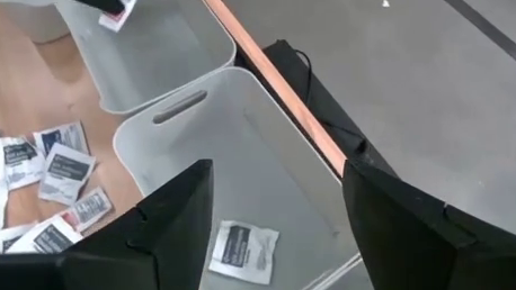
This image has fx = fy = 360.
The distance from the camera to the white alcohol wipe packet @ (246, 243) comes out to 0.34m.
Width-wise, the white alcohol wipe packet @ (246, 243) comes in at 0.05m.
